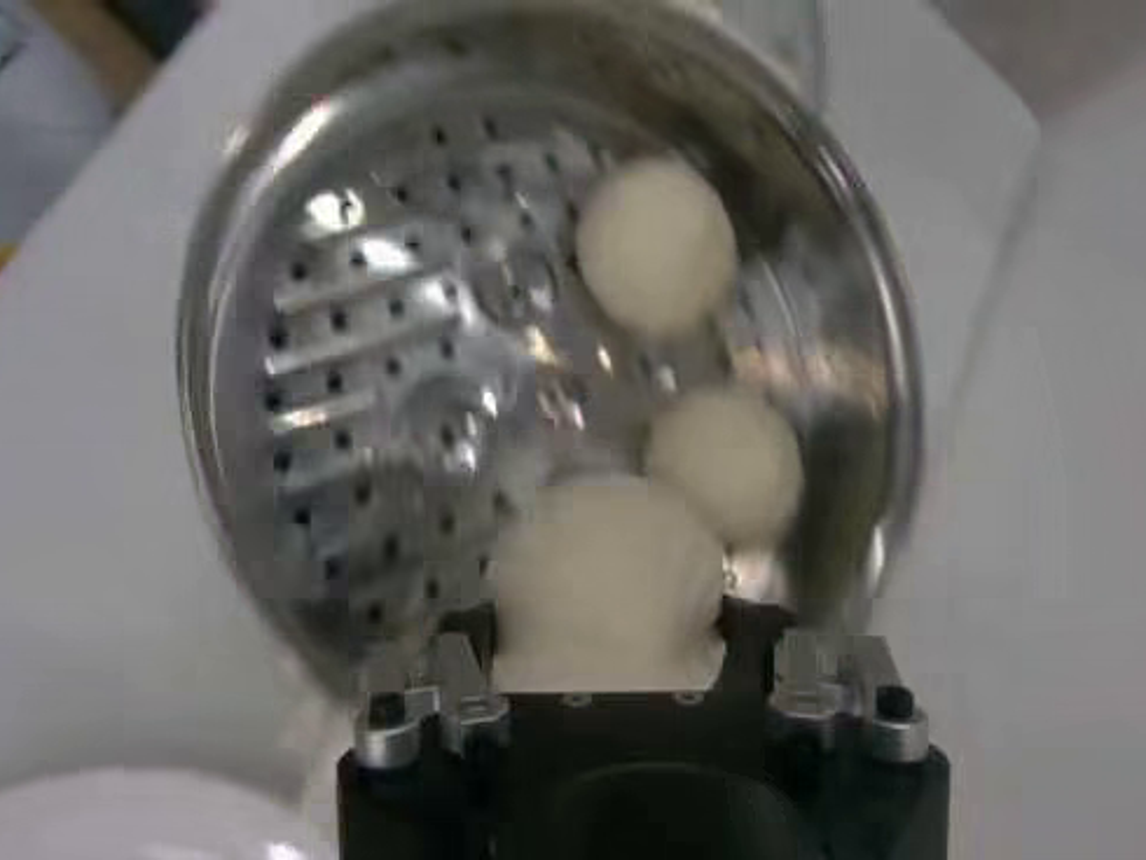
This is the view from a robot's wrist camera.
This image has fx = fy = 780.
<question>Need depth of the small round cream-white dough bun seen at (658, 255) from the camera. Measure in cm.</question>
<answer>33.1 cm</answer>
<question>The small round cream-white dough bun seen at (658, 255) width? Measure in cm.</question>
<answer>6.8 cm</answer>
